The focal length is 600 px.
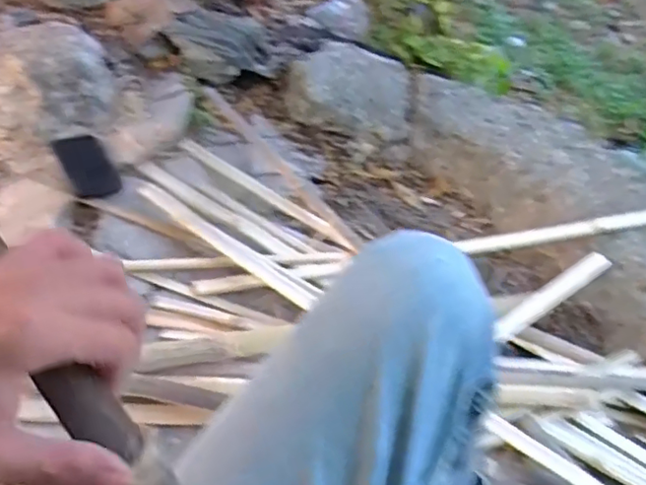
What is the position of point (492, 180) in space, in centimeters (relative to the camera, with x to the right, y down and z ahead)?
(34.0, -12.3, 118.9)

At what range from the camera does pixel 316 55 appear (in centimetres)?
127.2

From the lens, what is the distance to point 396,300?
0.36m

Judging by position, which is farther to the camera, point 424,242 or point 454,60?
point 454,60

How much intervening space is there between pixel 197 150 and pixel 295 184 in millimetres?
189

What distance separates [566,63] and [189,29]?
6.560 ft

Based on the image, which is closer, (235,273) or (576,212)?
(235,273)

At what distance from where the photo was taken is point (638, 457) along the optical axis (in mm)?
853

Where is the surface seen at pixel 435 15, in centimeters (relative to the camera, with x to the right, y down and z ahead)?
(31.8, -63.9, 167.5)

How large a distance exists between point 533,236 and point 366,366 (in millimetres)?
784

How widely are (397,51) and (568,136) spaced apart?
1.986 feet

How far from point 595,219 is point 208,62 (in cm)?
78.8

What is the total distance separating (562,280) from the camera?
98.3 cm

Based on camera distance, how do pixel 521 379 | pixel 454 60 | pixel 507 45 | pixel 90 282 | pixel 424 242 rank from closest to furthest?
pixel 90 282, pixel 424 242, pixel 521 379, pixel 454 60, pixel 507 45

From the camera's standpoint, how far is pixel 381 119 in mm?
1251

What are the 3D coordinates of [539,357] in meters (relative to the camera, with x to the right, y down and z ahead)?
(0.336, 0.178, 0.920)

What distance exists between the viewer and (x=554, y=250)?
1057 mm

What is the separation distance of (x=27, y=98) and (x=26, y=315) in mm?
942

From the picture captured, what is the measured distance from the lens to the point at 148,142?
105.5 cm

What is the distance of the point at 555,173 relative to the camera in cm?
116.5

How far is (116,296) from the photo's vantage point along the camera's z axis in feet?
0.94

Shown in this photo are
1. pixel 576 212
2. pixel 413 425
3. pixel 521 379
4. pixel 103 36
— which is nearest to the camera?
pixel 413 425

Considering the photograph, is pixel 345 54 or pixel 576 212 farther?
pixel 345 54
